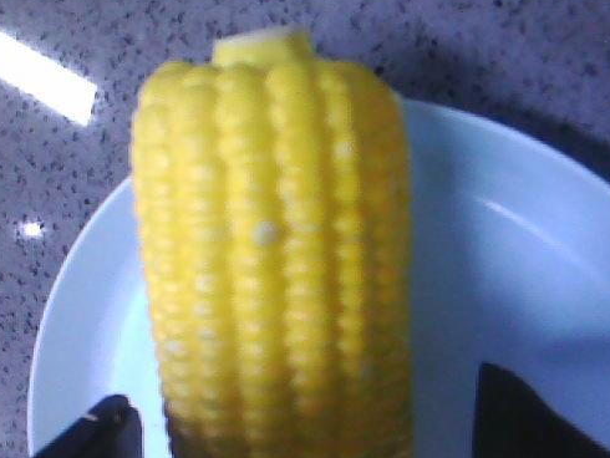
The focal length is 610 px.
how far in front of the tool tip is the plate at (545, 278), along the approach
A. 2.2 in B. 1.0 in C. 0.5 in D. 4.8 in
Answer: B
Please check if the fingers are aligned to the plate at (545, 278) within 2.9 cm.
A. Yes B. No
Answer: B
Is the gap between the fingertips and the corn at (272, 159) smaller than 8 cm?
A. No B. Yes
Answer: B
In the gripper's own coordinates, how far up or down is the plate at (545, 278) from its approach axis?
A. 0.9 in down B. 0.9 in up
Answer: B
